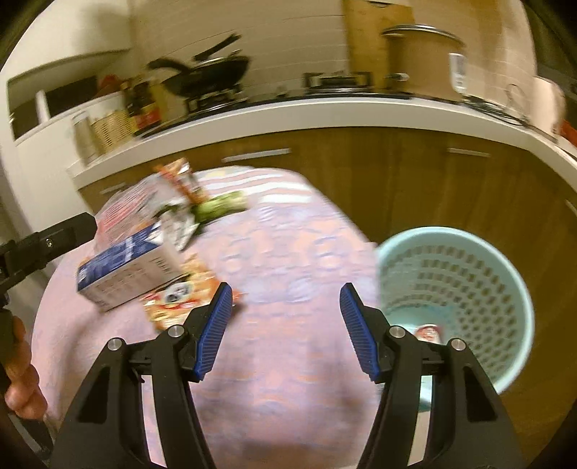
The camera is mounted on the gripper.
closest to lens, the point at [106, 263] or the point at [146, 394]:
The point at [146, 394]
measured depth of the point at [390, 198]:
48.6 cm
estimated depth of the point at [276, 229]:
26.1 cm
